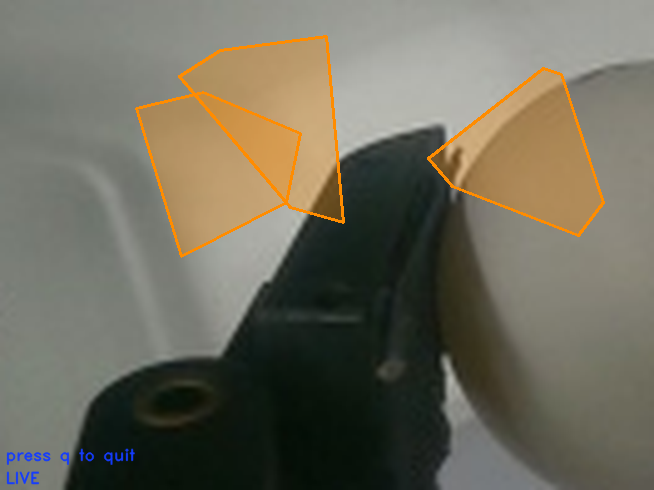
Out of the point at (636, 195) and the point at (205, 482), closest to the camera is the point at (205, 482).
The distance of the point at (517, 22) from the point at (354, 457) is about 20 cm.
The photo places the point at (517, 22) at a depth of 26 cm.
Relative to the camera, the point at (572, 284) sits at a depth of 9 cm.
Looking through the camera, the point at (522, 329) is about 9 cm away.
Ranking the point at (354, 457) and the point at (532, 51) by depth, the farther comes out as the point at (532, 51).
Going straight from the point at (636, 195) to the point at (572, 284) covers 1 cm.
